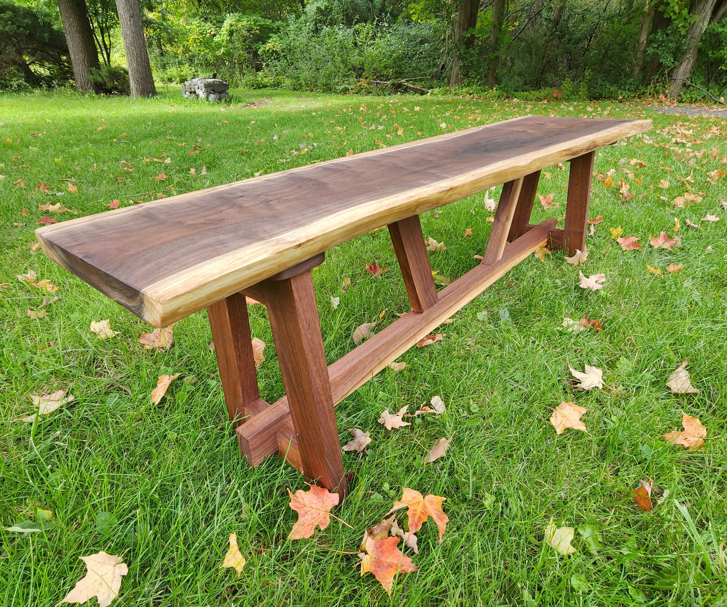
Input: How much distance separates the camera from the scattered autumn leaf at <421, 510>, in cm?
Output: 110.0 centimeters from the camera.
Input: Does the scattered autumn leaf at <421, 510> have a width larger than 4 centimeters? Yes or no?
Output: yes
